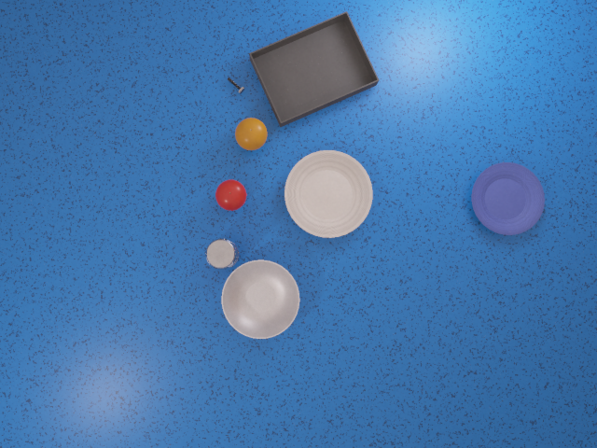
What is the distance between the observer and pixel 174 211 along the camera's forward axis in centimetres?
127.0

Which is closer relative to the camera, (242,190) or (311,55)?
(242,190)

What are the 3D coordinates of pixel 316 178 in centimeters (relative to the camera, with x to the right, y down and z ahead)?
(4.7, -11.8, 129.7)

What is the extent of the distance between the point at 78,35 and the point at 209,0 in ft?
1.180

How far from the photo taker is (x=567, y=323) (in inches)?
51.96

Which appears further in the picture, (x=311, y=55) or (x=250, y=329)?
(x=311, y=55)

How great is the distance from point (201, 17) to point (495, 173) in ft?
2.878

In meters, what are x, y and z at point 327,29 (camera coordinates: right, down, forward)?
(0.077, -0.517, 1.326)

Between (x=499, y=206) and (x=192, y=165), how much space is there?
2.643 feet

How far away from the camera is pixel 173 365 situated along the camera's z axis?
124.4 cm

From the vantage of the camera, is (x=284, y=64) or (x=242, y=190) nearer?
(x=242, y=190)

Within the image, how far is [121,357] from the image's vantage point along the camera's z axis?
1.236 m

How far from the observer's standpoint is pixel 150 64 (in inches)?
50.83

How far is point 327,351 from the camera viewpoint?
1.273m

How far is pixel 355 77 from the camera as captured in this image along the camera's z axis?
132.3 centimetres

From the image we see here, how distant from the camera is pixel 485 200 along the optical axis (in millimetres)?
1323

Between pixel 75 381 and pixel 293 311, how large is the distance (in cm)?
58.3
